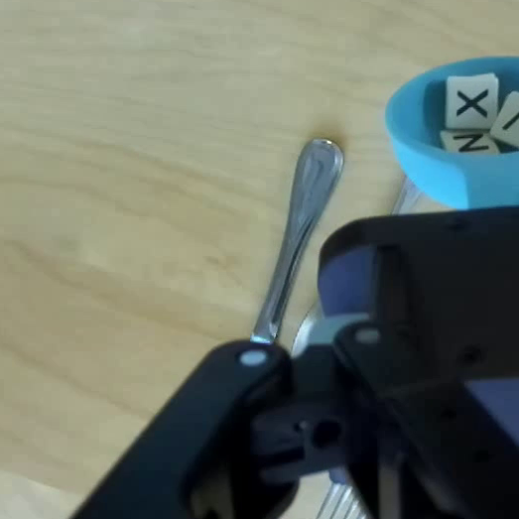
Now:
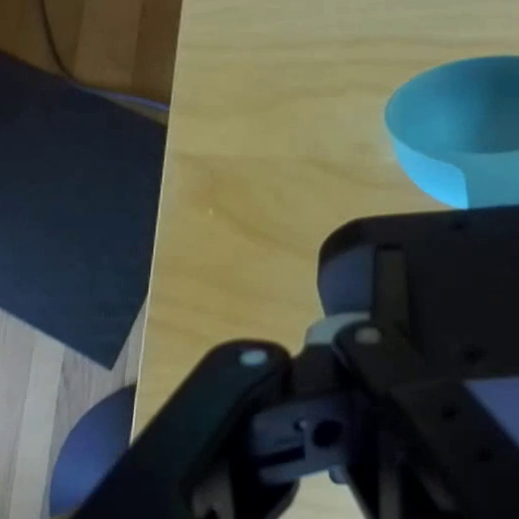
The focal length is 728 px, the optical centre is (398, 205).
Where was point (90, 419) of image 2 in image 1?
out of view
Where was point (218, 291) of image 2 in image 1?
out of view
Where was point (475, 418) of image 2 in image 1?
on the gripper
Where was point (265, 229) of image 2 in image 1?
out of view
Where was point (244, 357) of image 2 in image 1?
on the gripper
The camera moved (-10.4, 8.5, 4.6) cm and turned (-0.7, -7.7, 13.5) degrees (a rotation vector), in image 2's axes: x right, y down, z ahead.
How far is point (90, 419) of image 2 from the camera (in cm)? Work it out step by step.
In image 1: out of view, so can't triangulate
Depth by eye ≈ 118.2 cm
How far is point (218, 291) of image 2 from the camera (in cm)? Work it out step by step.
In image 1: out of view, so can't triangulate
Depth by eye ≈ 39.4 cm
